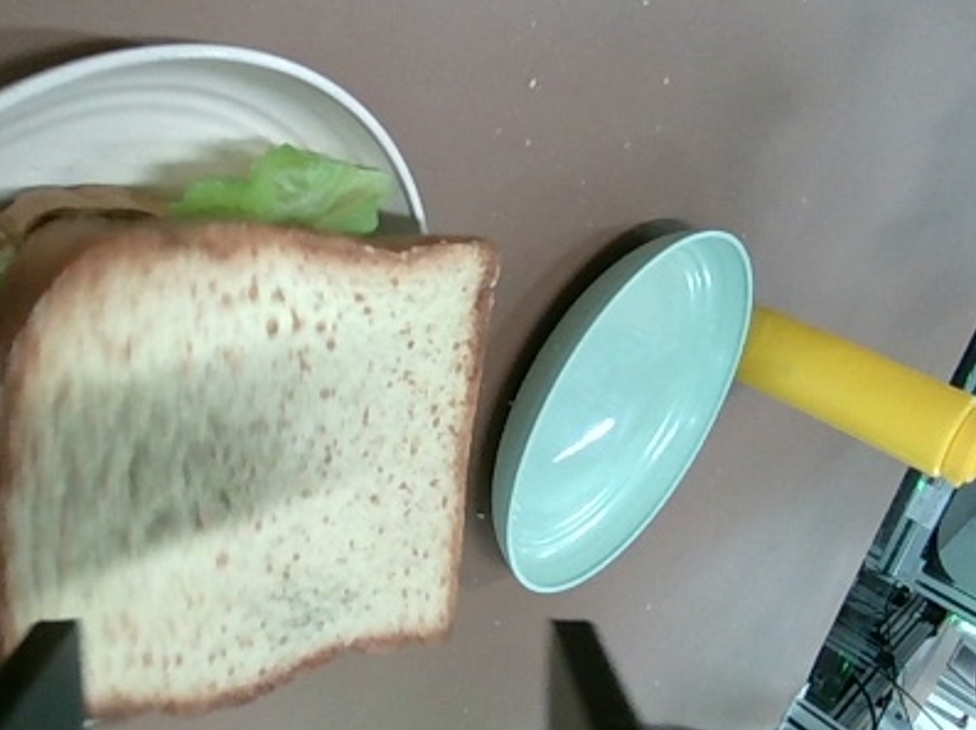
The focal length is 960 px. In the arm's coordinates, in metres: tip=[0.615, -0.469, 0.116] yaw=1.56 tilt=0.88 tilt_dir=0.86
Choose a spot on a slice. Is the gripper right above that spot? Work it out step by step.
Slice: at (212, 436)
Spot straight below the gripper: (164, 503)
Offset right in the image ≈ 0.014 m
Offset up in the image ≈ 0.009 m
Image right, in the arm's axes = (cos(yaw), sin(yaw)) = (cos(1.56), sin(1.56)) = (0.011, 1.000)
Image up, in the arm's axes = (-sin(yaw), cos(yaw)) = (-1.000, 0.011)
Move = offset right × image right + offset up × image up = 0.014 × (0.011, 1.000) + 0.009 × (-1.000, 0.011) = (-0.009, 0.014) m
New position = tip + move = (0.615, -0.469) + (-0.009, 0.014) = (0.606, -0.455) m
Length of the move = √((-0.009)² + 0.014²) = 0.017 m
Lined up (within 0.02 m)? 0.017 < 0.02, so yes
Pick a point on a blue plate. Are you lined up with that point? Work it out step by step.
Blue plate: at (628, 382)
Spot straight below the gripper: (164, 503)
Offset right in the image ≈ 0.289 m
Offset up in the image ≈ -0.173 m, ignoring height (the point only appears above the landing spot because of the viewpoint)
Image right, in the arm's axes = (cos(yaw), sin(yaw)) = (cos(1.56), sin(1.56)) = (0.011, 1.000)
Image up, in the arm's axes = (-sin(yaw), cos(yaw)) = (-1.000, 0.011)
Move = offset right × image right + offset up × image up = 0.289 × (0.011, 1.000) + (-0.173) × (-1.000, 0.011) = (0.176, 0.287) m
New position = tip + move = (0.615, -0.469) + (0.176, 0.287) = (0.791, -0.182) m
Length of the move = √(0.176² + 0.287²) = 0.337 m
Lined up (within 0.02 m)? 0.337 ≥ 0.02, so no
